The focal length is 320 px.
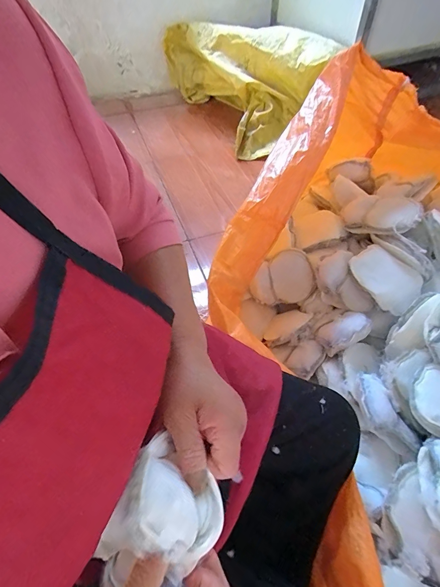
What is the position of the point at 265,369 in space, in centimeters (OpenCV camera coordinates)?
(7.1, 11.7, 49.7)

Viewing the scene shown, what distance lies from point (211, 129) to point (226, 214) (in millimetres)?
648

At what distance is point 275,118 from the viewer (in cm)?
152.5

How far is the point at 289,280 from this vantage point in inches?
34.21

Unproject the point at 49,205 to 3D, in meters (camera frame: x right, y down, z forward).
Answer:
(-0.111, -0.057, 0.210)

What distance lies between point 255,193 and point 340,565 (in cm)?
64.8

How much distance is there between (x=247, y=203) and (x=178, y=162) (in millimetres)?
993

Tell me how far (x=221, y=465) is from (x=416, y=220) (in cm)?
73.0

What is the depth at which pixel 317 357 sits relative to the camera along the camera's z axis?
765 millimetres

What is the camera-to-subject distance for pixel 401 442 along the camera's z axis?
0.631 m

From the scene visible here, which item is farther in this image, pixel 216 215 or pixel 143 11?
pixel 143 11

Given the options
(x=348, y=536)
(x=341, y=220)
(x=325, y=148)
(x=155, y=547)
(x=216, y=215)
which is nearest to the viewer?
(x=155, y=547)

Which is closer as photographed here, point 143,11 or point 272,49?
point 272,49

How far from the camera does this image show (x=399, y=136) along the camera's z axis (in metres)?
0.832

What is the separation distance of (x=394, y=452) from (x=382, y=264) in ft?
1.333

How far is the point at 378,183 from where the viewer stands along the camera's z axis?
996 mm

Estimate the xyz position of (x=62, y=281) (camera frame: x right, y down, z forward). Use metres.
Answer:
(-0.096, -0.007, 0.195)

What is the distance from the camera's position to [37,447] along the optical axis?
6.48 inches

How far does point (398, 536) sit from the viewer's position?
50.4 centimetres

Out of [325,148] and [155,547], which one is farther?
[325,148]

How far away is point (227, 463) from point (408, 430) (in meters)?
0.552

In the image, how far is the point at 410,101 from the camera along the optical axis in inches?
29.88

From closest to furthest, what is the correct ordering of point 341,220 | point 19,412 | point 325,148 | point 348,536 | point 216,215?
point 19,412 < point 348,536 < point 325,148 < point 341,220 < point 216,215
